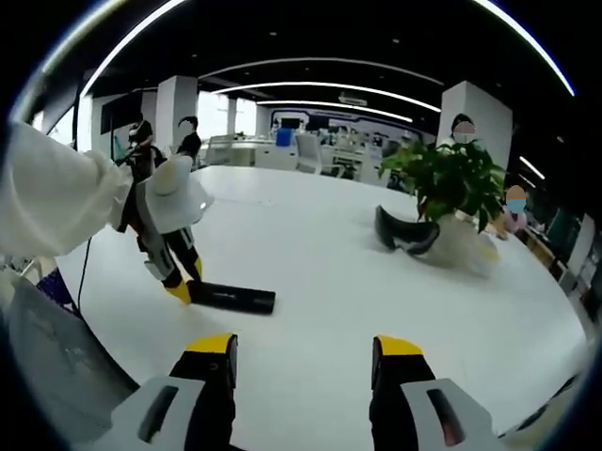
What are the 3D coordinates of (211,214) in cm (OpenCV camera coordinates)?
(-27.2, -8.2, 54.1)

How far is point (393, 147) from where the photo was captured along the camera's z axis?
2.760 m

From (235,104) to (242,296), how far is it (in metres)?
6.204

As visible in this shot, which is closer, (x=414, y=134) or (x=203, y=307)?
(x=203, y=307)

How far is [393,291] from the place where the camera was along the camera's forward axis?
332 millimetres

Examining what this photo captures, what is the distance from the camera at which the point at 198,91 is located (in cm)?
322.1

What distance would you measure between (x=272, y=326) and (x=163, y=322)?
0.167 m

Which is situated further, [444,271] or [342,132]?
[342,132]

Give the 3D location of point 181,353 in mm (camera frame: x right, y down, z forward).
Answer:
(-156, 143, 189)

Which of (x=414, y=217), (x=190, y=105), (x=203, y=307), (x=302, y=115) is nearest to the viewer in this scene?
(x=203, y=307)

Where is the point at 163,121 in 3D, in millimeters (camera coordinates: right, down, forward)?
(-2753, -2379, 2638)

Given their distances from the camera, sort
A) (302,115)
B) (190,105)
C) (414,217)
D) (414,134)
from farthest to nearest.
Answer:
(302,115) > (414,134) > (190,105) > (414,217)

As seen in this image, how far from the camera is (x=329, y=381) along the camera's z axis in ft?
0.624

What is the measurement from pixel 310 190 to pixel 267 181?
0.221 metres

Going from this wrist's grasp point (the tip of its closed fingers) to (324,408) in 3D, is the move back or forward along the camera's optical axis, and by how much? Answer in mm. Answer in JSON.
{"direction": "forward", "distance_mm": 32}

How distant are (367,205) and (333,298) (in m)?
0.518

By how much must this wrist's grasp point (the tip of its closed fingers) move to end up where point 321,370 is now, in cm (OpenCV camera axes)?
(1.0, 9.9, 7.5)

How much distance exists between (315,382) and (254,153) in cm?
305.4

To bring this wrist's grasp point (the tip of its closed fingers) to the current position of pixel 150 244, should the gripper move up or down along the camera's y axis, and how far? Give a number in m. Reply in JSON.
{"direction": "up", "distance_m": 0.052}

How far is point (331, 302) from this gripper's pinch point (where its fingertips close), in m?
0.184

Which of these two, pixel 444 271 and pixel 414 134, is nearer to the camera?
pixel 444 271

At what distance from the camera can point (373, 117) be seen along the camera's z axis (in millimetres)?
4541

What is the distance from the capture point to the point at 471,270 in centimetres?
40.6

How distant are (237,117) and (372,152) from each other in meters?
4.198

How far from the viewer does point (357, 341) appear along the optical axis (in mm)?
242

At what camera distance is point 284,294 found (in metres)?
0.310

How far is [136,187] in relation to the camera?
15.3 centimetres
